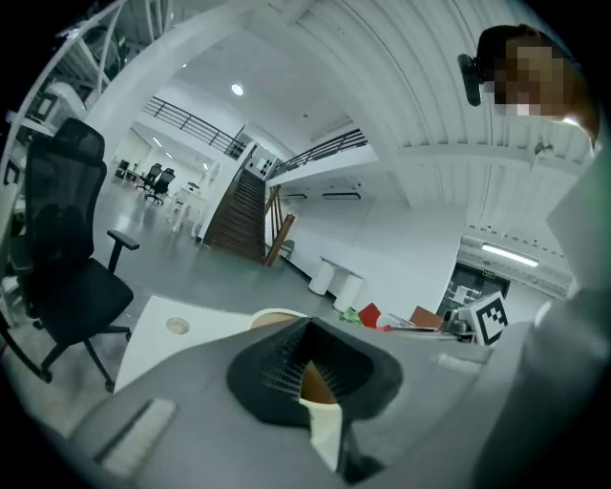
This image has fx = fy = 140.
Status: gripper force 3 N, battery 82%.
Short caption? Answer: Fisheye view of an office with a staircase
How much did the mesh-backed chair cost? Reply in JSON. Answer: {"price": null, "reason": "can't tell from the photo"}
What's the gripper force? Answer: The gripper force is 3 N.
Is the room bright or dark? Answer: Fairly bright, with cool indoor light
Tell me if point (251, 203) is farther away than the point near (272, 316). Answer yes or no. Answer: Yes
